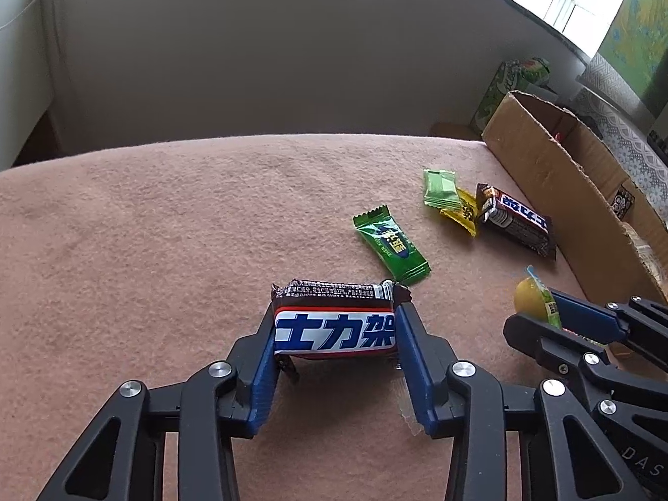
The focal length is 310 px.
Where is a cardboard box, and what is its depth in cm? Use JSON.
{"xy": [570, 181], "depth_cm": 19.2}
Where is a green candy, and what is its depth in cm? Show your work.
Location: (377, 226)
Edge pixels: (367, 212), (416, 280)
Apparent size = √((416 - 367)² + (280 - 212)²) = 84 px
Physical size ≈ 4.7 cm
Depth = focal length × physical size / apparent size = 310 × 4.7 / 84 = 17.3 cm
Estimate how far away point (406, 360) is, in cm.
9.5
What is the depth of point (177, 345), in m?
0.111
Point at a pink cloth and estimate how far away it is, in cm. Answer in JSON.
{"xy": [94, 272], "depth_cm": 11.6}
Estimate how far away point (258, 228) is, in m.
0.159
